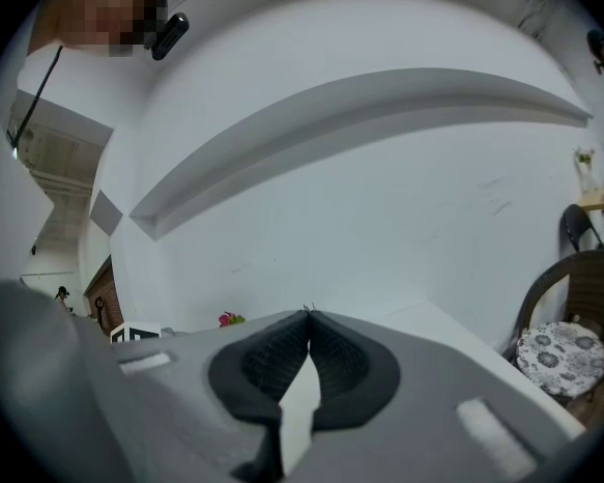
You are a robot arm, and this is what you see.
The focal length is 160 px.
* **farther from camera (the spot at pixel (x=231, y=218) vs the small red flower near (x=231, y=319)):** spot at pixel (x=231, y=218)
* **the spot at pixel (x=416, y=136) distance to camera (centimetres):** 41.0
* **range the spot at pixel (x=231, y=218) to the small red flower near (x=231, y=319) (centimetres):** 37.5
